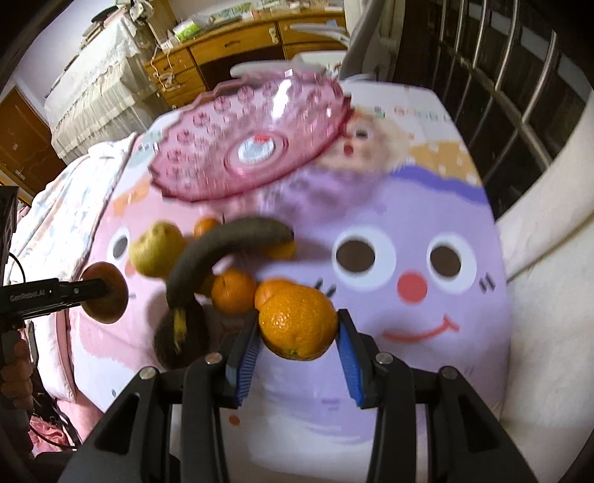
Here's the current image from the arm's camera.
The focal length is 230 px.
Quick one: depth of point (195, 114)?
Answer: About 11.4 in.
What is the distance between the camera and point (357, 95)?
Answer: About 12.7 in.
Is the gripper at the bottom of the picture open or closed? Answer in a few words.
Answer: Open, around an orange
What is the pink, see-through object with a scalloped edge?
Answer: It is a pink plastic fruit plate.
What's the camera's distance to the spot at pixel (193, 337)?
Answer: About 6.8 in.
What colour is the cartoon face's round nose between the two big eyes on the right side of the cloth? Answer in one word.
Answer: Red
